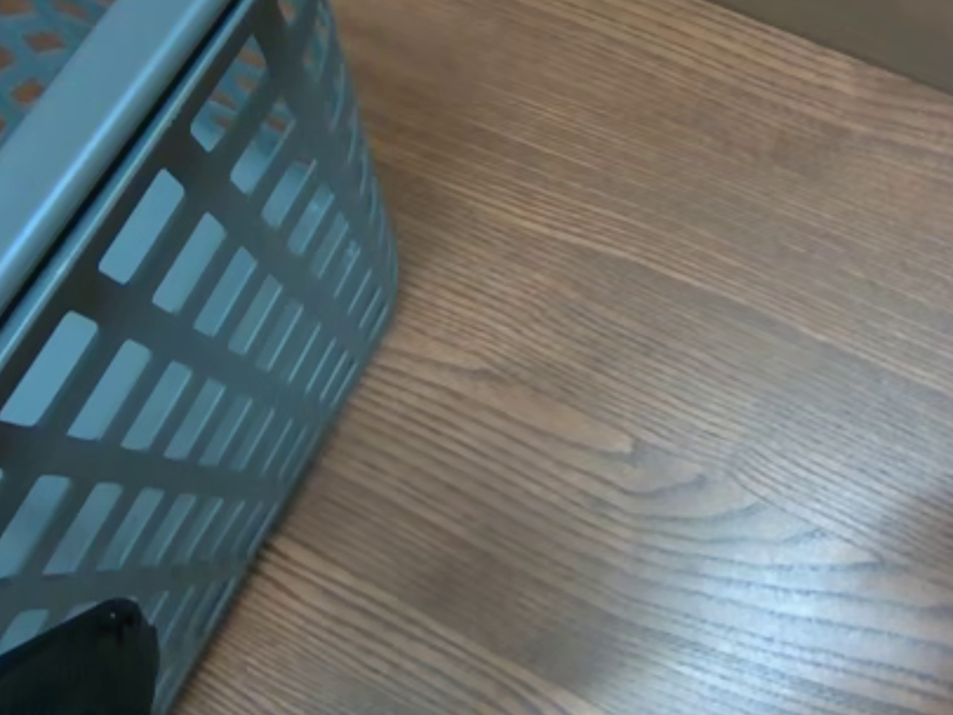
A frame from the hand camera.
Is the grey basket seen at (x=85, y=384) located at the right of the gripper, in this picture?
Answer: no
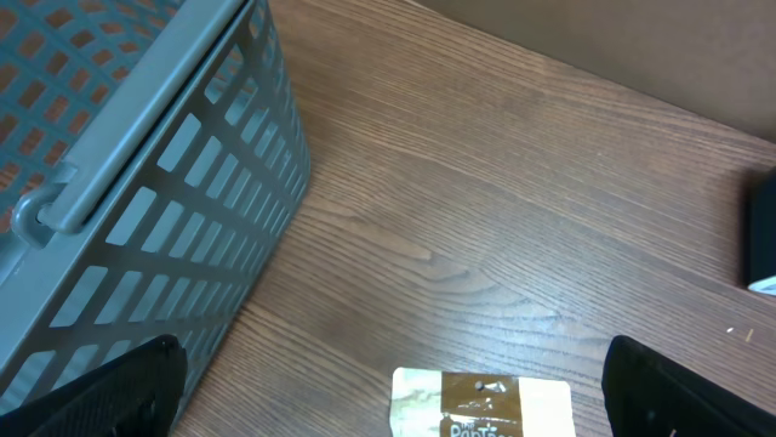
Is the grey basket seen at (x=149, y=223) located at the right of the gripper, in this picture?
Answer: no
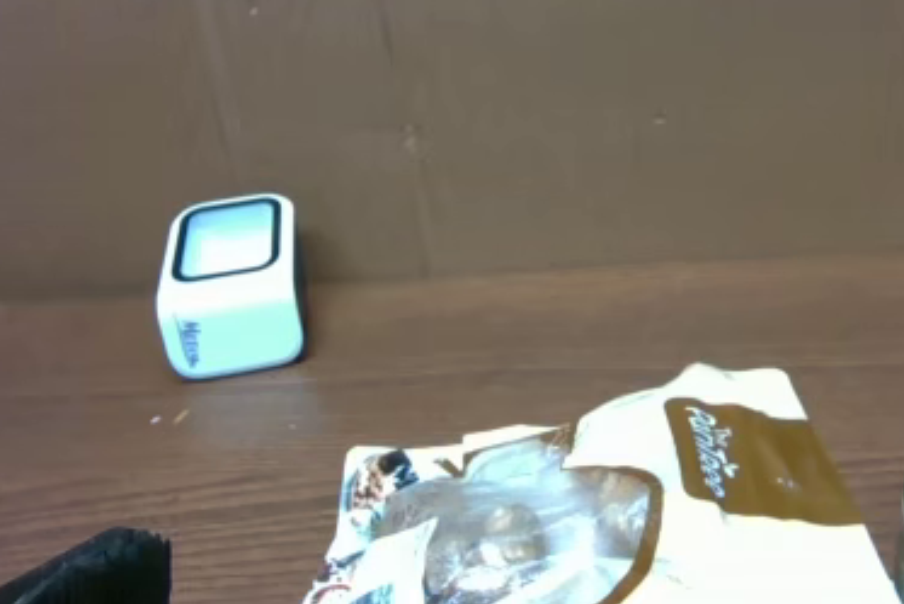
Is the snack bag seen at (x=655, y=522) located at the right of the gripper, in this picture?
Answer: yes
